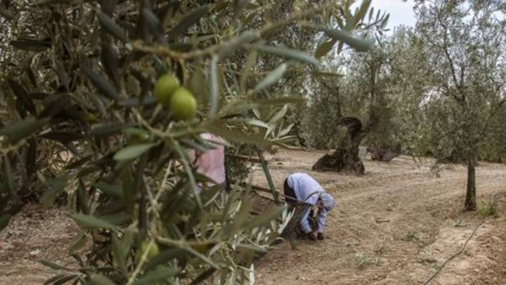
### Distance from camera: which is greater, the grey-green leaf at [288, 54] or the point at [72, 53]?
point at [72, 53]

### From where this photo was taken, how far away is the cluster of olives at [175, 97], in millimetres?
524

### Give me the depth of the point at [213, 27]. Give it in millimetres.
812

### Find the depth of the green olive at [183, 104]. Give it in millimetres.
522

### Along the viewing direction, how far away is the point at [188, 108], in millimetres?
522

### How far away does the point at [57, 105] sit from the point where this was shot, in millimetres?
599

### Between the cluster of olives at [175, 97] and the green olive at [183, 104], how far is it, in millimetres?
8

